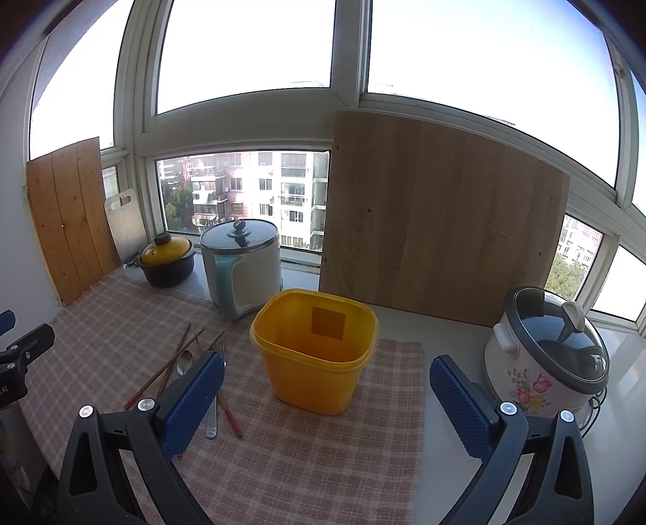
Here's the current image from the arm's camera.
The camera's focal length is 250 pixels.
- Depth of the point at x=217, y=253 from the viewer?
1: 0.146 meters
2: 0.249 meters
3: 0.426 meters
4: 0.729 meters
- 3
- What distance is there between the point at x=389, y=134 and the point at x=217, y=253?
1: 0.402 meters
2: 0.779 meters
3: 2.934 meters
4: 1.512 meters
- 1
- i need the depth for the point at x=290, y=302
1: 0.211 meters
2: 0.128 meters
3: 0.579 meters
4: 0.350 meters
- 4
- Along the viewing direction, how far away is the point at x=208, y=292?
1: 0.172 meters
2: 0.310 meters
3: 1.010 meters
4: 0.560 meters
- 4
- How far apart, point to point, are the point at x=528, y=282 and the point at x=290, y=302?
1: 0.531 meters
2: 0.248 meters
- 1
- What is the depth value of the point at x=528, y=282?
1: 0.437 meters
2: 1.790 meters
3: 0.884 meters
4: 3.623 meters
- 1
